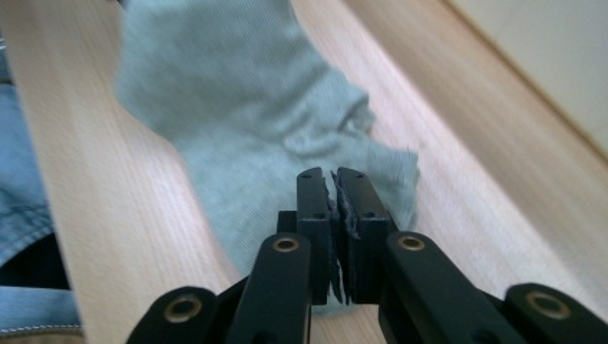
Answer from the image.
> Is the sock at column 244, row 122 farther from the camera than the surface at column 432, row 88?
no
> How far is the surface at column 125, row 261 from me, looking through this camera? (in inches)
5.1 inches
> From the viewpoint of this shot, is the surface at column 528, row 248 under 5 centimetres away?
no
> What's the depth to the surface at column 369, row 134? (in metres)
0.139 metres
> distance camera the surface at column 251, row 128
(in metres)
0.116 metres
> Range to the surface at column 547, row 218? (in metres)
0.125 metres
